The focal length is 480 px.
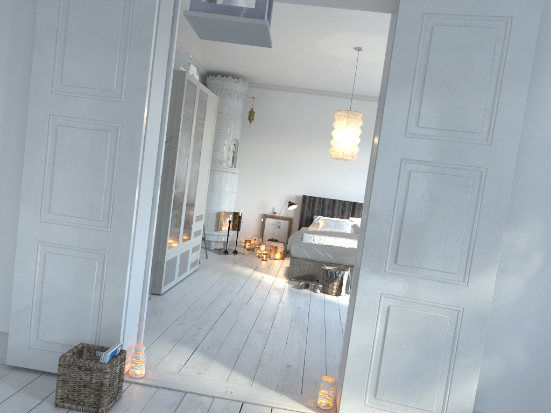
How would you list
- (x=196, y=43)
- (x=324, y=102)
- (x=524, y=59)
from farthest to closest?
(x=324, y=102), (x=196, y=43), (x=524, y=59)

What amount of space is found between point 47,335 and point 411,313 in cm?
205

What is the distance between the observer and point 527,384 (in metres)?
2.58

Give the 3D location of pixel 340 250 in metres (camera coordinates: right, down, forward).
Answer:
(0.82, 0.44, 6.02)

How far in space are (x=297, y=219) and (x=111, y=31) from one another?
5.91 m

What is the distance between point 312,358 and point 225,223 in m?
4.53

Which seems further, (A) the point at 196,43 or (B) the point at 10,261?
(A) the point at 196,43

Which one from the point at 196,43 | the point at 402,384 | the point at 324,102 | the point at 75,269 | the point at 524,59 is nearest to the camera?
the point at 524,59

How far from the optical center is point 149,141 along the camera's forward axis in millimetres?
2753

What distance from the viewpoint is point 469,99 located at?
7.81ft

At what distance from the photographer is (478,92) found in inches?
93.3

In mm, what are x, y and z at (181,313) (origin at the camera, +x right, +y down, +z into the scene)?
(-831, 868, 4223)

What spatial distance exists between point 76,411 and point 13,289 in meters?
0.82

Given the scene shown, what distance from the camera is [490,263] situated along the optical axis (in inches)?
94.2

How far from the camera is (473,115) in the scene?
7.80 feet

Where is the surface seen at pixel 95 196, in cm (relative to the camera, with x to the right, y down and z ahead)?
(-100, -10, 265)

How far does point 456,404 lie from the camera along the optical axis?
247cm

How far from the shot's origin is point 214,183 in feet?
24.8

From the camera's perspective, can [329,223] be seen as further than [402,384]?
Yes

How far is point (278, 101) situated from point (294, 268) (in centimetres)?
333

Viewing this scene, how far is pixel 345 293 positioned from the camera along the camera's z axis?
18.8 feet

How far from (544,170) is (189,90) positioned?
11.6 ft

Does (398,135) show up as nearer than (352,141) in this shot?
Yes
